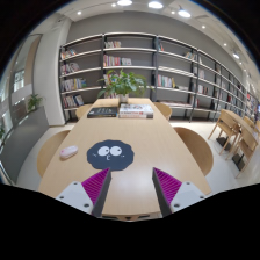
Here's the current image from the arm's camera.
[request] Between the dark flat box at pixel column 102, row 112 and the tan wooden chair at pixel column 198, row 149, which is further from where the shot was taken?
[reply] the dark flat box
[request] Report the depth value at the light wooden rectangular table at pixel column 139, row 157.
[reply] about 0.44 meters
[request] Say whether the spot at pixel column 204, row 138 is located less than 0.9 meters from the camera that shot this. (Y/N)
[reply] N
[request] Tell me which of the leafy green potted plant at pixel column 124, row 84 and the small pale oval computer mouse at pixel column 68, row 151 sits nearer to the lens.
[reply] the small pale oval computer mouse
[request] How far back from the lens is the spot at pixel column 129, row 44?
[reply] about 1.66 meters
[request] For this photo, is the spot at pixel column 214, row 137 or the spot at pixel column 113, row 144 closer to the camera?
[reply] the spot at pixel column 113, row 144
